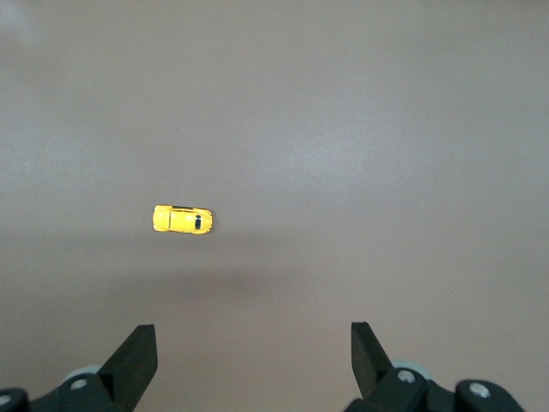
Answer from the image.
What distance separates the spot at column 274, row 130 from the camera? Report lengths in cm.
The camera is 60 centimetres from the spot at column 274, row 130.
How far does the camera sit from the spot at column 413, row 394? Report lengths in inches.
About 4 inches from the camera.
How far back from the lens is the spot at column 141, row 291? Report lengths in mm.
It's roughly 620 millimetres from the lens.
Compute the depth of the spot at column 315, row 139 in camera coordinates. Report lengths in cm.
Somewhere near 60 centimetres.
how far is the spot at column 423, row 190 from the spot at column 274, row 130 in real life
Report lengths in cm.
roughly 29 centimetres
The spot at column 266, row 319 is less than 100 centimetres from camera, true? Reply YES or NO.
YES.
